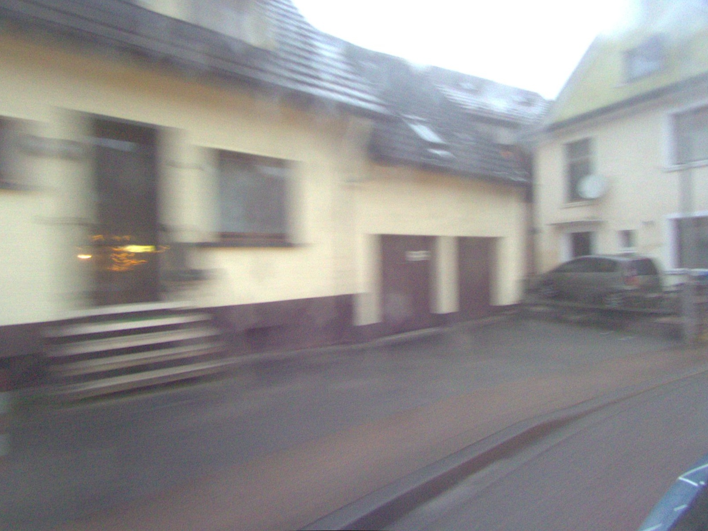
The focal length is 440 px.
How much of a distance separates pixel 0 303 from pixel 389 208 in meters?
6.19

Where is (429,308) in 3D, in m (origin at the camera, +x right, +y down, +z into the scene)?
(1.65, 0.91, 9.74)

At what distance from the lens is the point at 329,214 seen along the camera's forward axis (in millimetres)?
7624

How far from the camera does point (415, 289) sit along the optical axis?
9.39 m

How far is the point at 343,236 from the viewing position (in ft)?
25.5

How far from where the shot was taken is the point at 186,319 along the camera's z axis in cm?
558

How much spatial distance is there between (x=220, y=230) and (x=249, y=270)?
2.30 ft

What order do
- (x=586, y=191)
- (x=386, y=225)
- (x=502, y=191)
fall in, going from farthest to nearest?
(x=586, y=191) → (x=502, y=191) → (x=386, y=225)

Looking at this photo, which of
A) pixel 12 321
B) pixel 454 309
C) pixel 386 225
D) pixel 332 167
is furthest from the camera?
pixel 454 309

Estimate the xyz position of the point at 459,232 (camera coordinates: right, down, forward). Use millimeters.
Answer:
(2414, -740, 10156)

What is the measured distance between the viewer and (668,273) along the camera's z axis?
14.5 meters

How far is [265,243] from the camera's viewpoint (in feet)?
21.8

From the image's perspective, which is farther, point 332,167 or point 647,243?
point 647,243

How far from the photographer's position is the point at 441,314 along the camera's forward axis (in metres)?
9.89

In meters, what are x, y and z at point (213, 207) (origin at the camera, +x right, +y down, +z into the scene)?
(-2.12, -0.84, 6.55)

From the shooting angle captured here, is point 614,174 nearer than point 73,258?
No

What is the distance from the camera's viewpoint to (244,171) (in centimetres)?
691

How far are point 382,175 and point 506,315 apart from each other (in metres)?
5.27

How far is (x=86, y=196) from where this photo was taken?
17.5 ft

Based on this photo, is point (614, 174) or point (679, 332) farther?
point (614, 174)

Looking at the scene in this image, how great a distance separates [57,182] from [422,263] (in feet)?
22.3

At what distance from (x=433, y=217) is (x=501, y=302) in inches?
139

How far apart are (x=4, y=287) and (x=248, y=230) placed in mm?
3083
